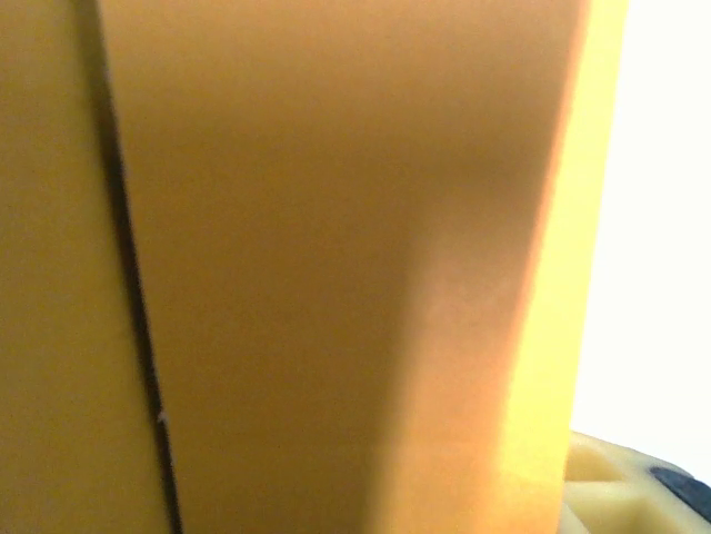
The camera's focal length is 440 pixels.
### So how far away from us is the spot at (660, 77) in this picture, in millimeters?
151 mm

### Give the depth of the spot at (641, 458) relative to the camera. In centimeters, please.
6.6 cm

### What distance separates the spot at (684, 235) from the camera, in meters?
0.159 m

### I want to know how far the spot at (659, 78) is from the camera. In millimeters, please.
152 mm

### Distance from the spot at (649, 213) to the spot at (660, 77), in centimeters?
4.7 cm

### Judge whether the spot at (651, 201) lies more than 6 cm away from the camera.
yep

